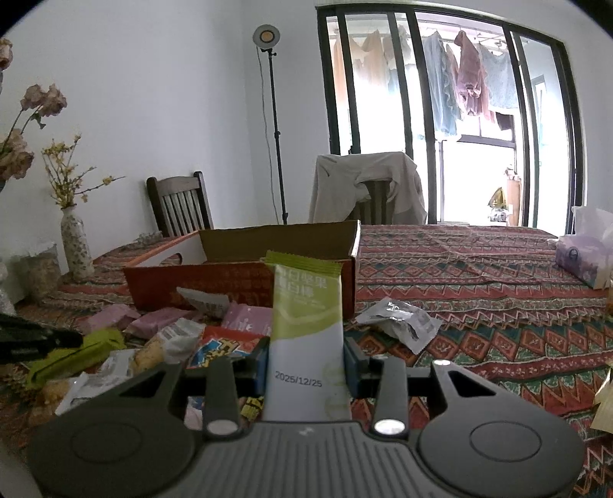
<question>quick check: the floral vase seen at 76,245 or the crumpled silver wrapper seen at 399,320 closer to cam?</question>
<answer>crumpled silver wrapper</answer>
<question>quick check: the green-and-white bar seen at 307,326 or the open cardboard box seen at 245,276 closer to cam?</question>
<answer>green-and-white bar</answer>
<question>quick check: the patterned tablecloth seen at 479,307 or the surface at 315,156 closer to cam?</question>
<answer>patterned tablecloth seen at 479,307</answer>
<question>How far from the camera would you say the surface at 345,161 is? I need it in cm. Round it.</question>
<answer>123</answer>
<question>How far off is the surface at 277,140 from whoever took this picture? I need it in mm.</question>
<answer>1728</answer>
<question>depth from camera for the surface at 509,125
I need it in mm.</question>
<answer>2599</answer>
